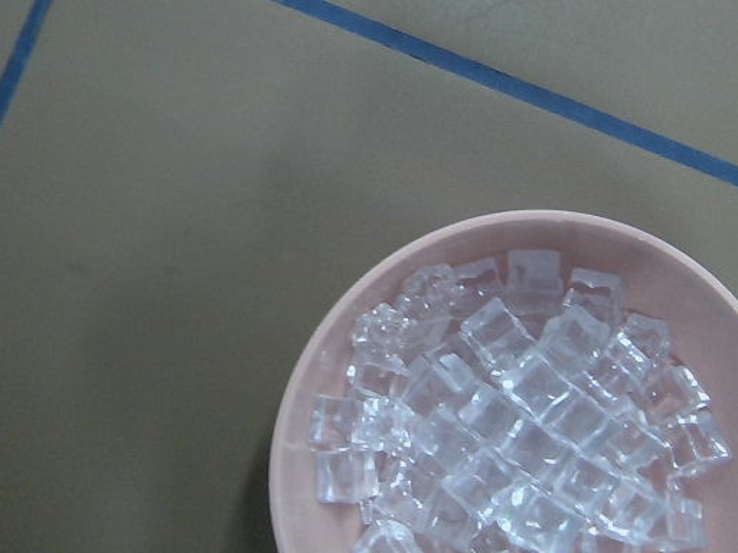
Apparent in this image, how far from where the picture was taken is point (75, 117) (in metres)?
0.35

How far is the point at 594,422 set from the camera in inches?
11.57

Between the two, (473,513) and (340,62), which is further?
(340,62)

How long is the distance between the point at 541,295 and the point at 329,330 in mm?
104

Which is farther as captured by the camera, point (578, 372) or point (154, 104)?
point (154, 104)

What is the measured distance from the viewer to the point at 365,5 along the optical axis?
344 millimetres

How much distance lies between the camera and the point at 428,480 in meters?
0.30

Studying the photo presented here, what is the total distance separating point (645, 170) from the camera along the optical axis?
0.35 meters

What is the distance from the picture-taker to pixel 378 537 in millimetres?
303

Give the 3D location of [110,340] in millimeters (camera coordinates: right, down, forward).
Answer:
(-135, 33, 351)

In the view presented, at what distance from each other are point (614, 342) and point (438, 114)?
0.472 ft

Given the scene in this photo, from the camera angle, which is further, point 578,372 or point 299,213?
point 299,213

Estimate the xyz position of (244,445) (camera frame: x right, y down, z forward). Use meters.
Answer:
(-0.065, 0.088, 0.351)

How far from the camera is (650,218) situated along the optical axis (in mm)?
347

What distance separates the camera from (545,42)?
1.128 feet

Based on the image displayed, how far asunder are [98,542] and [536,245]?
0.886 feet

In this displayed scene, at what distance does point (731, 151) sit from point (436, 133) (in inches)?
6.14

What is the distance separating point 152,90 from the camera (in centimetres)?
34.6

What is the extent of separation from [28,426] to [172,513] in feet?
0.29

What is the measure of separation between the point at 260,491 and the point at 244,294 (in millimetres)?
103

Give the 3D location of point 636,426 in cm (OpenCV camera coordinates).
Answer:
(11.8, 6.7, 29.6)
